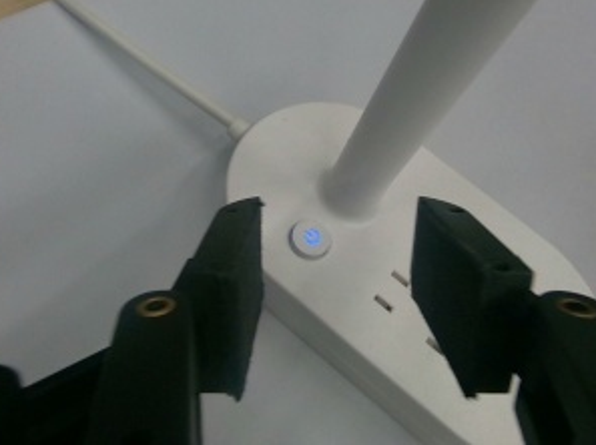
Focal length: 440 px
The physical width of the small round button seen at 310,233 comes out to 1.6 cm.
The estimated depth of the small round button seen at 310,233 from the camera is 16.6 cm.
